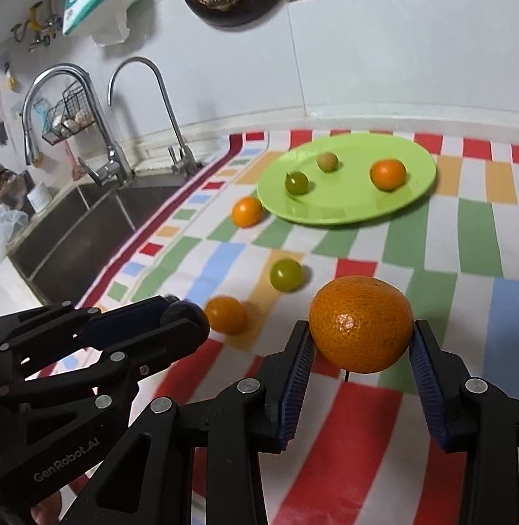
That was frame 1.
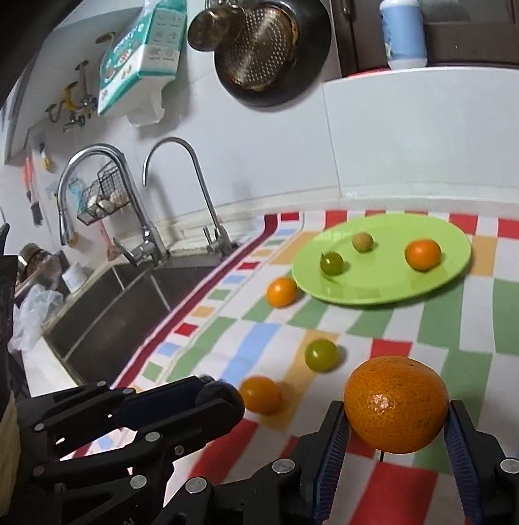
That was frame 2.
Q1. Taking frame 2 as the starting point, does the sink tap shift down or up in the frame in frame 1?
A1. up

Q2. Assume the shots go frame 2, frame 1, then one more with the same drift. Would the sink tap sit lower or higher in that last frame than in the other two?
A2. higher

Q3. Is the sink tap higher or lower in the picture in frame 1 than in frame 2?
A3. higher

